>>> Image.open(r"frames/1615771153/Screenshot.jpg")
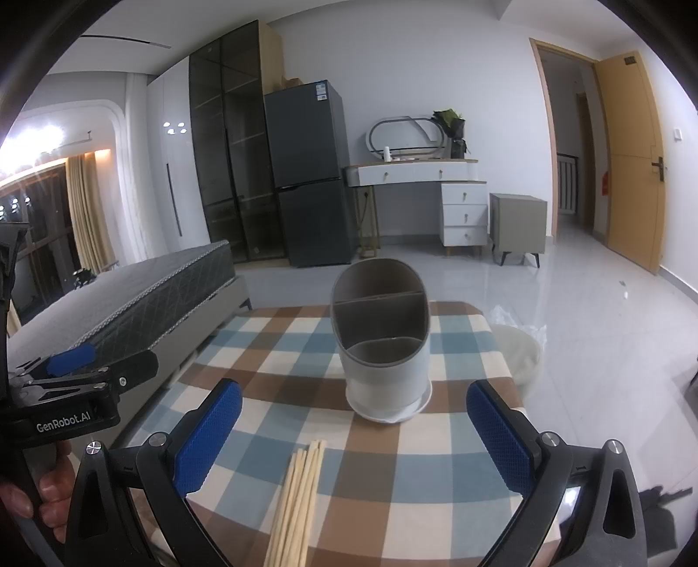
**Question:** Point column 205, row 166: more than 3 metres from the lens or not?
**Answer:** No.

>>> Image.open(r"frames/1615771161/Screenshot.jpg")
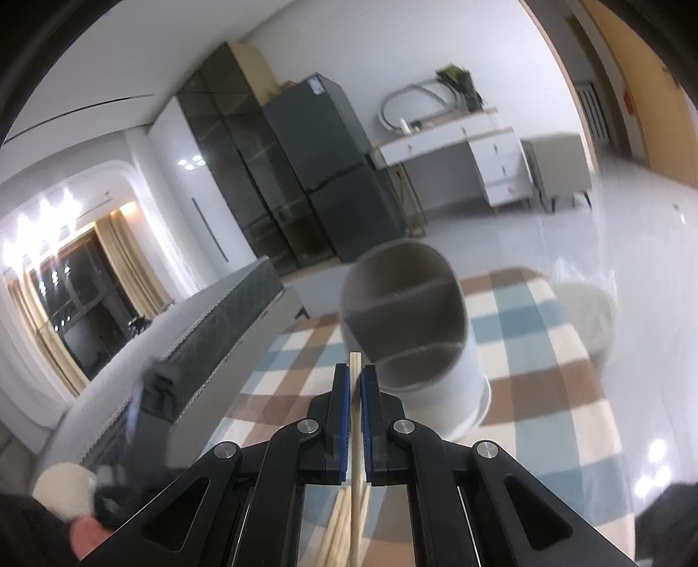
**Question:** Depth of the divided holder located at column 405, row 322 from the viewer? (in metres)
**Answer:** About 0.24 metres.

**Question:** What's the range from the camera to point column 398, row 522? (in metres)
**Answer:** About 0.19 metres.

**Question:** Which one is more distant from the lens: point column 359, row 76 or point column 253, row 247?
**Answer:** Point column 253, row 247.

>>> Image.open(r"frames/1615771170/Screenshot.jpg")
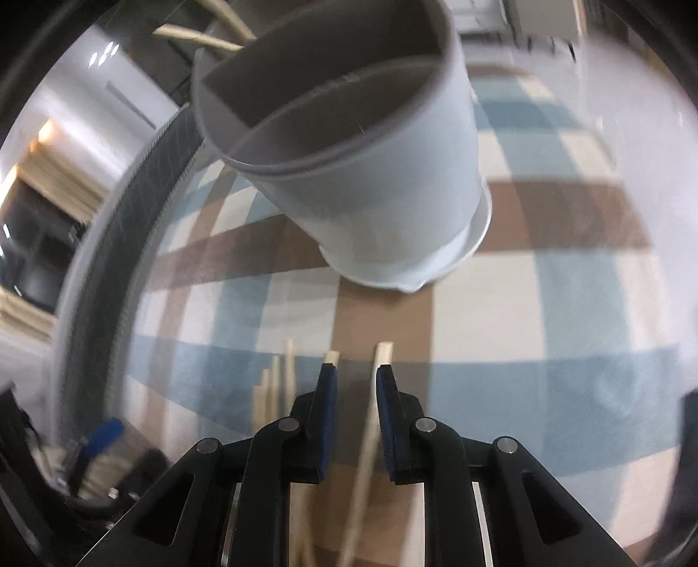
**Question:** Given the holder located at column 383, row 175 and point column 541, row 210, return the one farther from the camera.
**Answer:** Point column 541, row 210.

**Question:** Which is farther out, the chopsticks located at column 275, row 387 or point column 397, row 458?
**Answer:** The chopsticks located at column 275, row 387.

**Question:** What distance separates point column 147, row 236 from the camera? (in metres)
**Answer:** About 0.67 metres.

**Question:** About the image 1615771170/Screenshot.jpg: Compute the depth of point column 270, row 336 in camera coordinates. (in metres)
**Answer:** About 0.20 metres.

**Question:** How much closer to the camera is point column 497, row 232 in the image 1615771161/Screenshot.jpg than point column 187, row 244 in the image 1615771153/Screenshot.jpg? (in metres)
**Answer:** 0.83 metres.

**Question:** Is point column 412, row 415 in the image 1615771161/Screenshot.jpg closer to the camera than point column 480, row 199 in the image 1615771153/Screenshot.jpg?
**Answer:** Yes.

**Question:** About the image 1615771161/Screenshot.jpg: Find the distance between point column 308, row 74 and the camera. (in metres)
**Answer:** About 1.69 metres.

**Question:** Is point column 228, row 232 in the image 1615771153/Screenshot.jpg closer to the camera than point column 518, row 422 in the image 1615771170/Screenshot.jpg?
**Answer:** No.

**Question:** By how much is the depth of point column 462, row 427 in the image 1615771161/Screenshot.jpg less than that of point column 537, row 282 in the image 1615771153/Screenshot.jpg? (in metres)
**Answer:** 1.16 metres.

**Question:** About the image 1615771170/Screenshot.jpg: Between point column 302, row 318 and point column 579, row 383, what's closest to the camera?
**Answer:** Point column 579, row 383.

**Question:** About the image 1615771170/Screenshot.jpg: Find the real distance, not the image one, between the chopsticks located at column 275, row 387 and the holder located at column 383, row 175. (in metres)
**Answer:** About 0.16 metres.

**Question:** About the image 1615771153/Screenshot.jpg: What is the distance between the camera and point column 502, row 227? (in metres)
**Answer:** About 1.55 metres.

